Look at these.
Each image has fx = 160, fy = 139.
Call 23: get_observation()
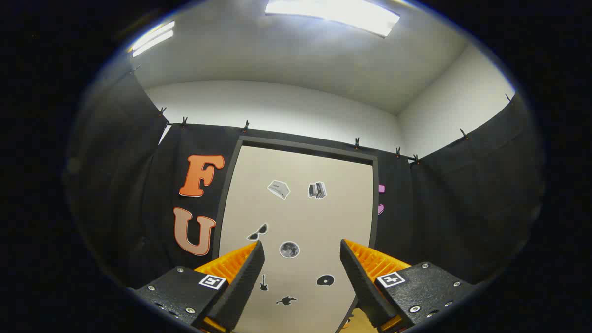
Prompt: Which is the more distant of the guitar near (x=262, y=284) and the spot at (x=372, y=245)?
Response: the spot at (x=372, y=245)

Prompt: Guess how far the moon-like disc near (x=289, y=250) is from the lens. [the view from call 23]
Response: 0.303 m

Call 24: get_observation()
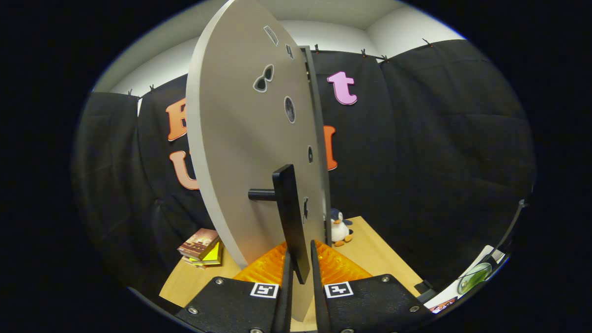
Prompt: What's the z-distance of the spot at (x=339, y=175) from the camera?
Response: 0.885 m

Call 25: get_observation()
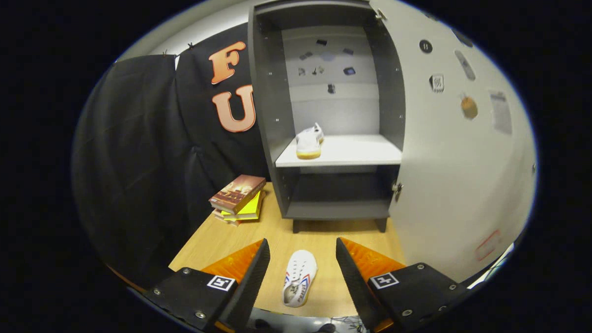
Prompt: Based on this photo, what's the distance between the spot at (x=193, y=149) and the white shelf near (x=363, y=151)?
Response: 0.937 m

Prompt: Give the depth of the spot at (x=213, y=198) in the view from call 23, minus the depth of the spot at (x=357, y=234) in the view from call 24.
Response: 0.130 m

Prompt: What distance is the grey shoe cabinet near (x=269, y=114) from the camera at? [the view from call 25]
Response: 0.371 m

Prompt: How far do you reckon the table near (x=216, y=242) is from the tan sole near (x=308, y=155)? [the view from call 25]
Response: 0.550 m

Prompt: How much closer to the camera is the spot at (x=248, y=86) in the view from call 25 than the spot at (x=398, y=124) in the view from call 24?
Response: 0.230 m

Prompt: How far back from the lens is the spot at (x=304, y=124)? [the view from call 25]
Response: 0.610 m

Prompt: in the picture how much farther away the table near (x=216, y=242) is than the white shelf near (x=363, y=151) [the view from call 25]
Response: 0.110 m

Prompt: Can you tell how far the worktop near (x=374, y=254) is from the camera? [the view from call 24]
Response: 0.544 m

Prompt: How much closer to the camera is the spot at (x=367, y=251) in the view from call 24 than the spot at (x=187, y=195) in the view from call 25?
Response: 0.224 m

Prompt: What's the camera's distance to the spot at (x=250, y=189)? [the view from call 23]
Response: 0.356 m

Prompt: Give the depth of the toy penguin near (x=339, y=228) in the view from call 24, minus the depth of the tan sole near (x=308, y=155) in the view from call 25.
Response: 0.265 m

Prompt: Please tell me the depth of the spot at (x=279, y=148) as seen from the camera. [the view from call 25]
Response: 0.446 m

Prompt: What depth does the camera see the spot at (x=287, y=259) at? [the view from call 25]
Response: 0.449 m

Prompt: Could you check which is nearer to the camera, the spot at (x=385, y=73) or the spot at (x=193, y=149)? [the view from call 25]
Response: the spot at (x=385, y=73)

